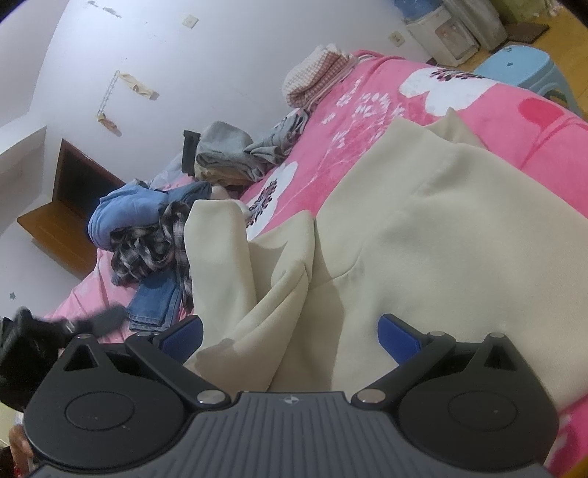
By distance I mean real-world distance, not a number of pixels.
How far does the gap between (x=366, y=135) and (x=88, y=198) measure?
282.3 centimetres

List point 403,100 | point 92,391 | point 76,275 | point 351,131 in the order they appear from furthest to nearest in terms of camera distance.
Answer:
point 76,275 → point 351,131 → point 403,100 → point 92,391

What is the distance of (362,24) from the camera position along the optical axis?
4.070ft

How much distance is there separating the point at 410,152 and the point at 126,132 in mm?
2285

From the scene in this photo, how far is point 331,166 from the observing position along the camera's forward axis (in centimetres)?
39.1

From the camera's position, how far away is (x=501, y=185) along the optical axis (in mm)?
111

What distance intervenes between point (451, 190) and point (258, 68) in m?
1.805

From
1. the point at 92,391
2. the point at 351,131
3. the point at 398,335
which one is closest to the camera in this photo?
the point at 92,391

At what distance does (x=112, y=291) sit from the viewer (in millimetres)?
657

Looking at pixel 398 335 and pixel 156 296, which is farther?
pixel 156 296

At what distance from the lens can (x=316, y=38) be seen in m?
1.337

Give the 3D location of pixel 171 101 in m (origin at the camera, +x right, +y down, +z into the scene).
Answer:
(-0.868, -1.085, 1.626)

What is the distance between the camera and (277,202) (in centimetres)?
52.2

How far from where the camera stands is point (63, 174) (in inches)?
76.54

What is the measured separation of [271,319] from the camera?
0.159 m

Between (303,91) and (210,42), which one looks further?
(210,42)

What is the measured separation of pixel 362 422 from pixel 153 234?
2.187 feet

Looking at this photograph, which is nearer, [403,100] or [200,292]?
[200,292]

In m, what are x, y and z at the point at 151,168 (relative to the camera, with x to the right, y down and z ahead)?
(-1.158, -0.687, 1.984)

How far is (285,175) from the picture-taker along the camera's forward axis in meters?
0.566

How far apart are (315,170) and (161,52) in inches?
71.76

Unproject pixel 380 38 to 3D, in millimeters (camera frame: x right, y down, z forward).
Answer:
(569, -1369, 1290)

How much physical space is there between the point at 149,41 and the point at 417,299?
2175 millimetres
